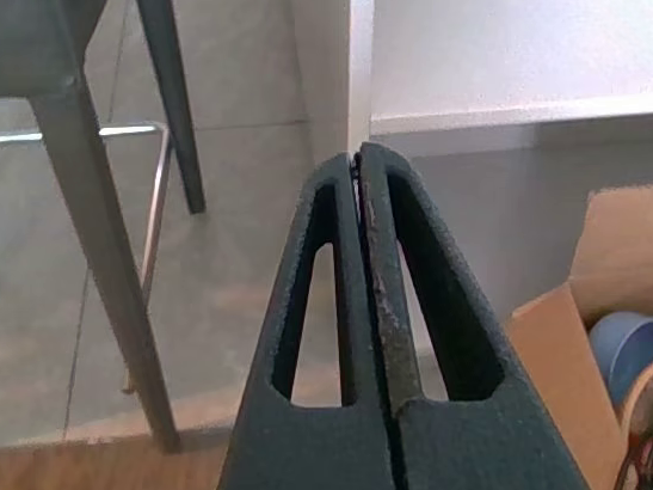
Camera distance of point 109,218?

659 millimeters

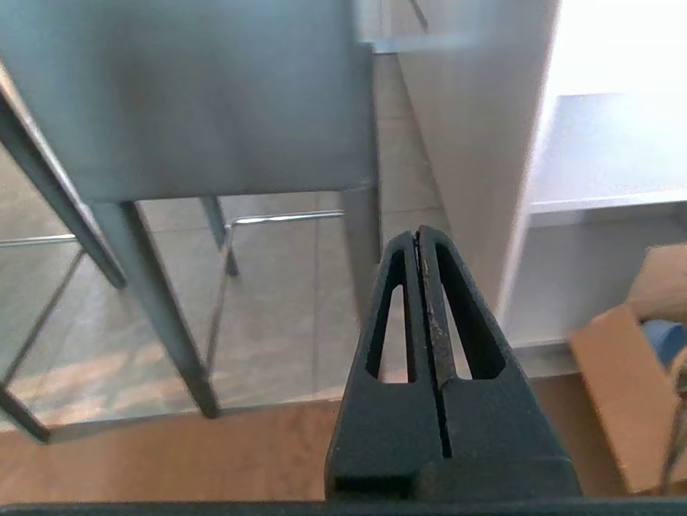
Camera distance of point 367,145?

542 millimeters

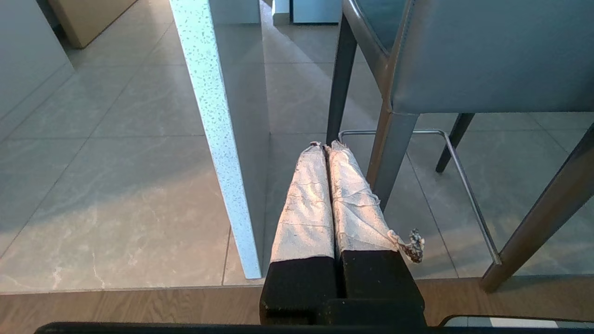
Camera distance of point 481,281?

744 millimeters

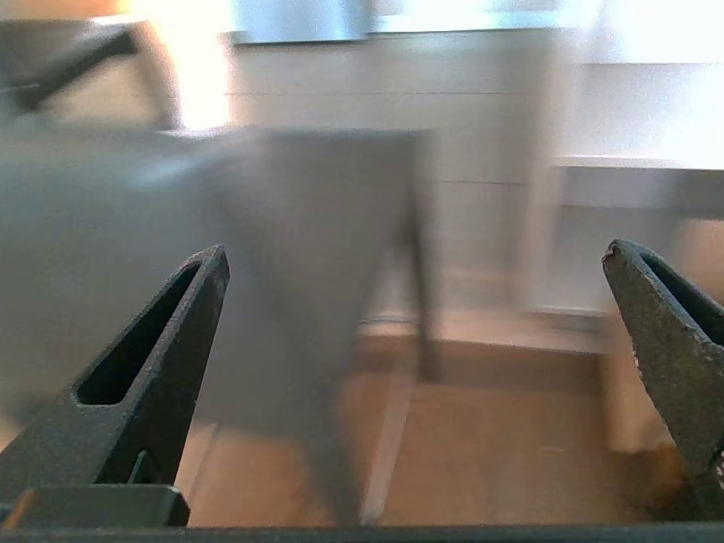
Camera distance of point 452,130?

1629 millimeters

